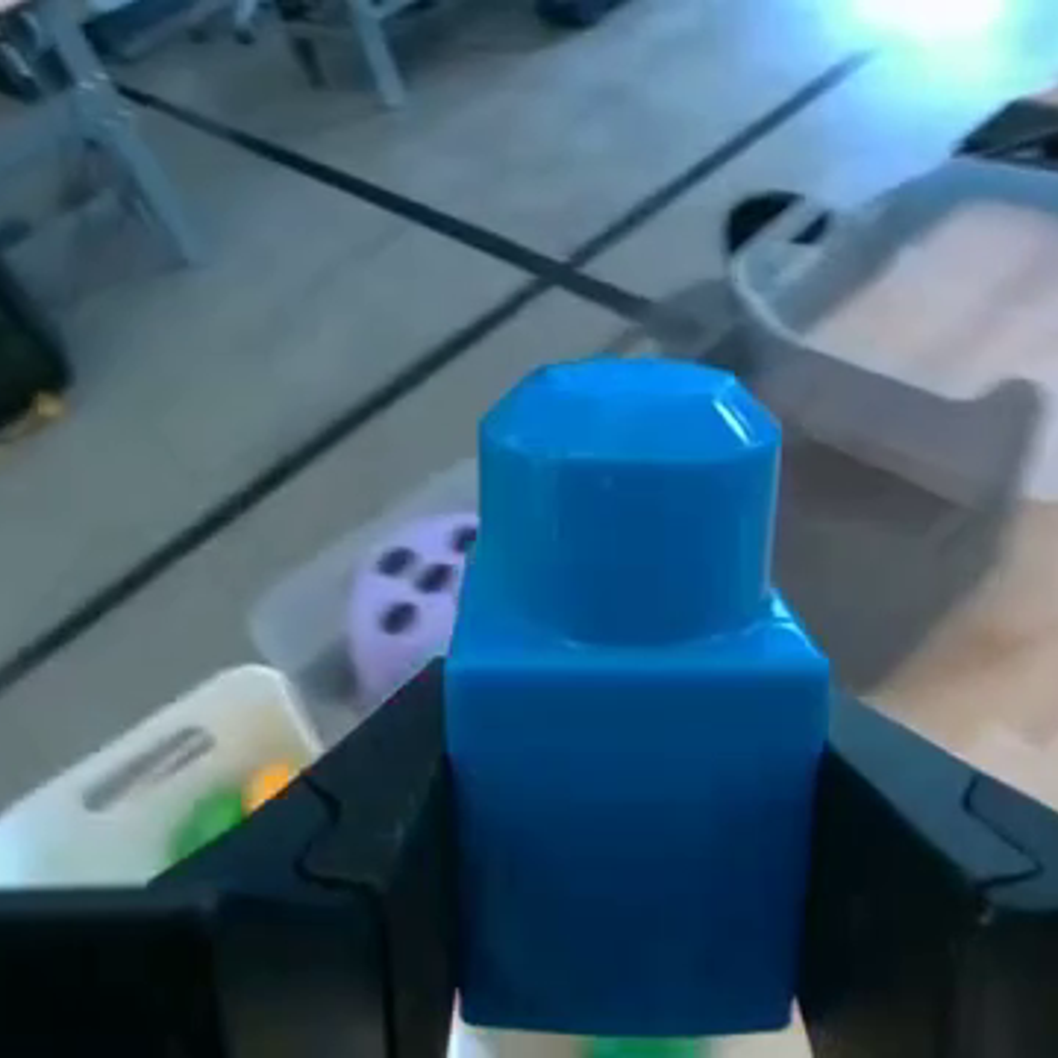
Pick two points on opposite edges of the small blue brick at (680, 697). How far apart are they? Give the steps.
Real size ≈ 3.2 cm
Endpoints: (448, 697), (827, 697)
Size in pixels = 827 - 448 = 379 px
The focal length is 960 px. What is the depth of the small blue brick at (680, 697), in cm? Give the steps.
Depth = focal length · real size / size in pixels = 960 · 3.2 / 379 = 8.1 cm
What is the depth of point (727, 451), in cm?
8.0
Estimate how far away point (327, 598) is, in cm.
40.6
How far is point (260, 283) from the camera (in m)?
2.729
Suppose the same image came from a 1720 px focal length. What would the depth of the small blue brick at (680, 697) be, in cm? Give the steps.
Depth = focal length · real size / size in pixels = 1720 · 3.2 / 379 = 14.5 cm
